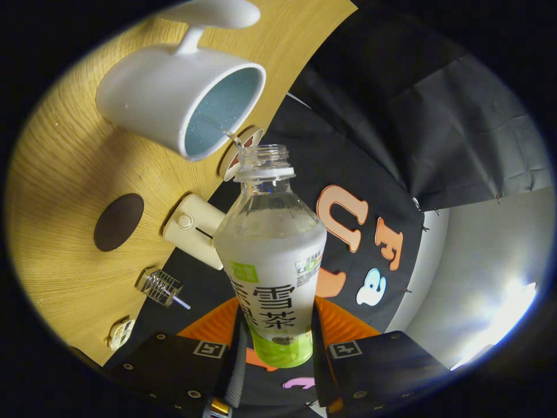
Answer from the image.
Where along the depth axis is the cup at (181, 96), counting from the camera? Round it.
5 cm
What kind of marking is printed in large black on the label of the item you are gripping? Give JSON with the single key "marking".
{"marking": "East Asian characters"}
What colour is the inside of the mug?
Pale blue-green
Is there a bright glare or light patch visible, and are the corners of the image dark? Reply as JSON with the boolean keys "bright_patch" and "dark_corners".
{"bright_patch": true, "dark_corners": true}
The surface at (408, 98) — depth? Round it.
61 cm
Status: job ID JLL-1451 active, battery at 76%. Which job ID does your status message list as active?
The active job ID is JLL-1451.
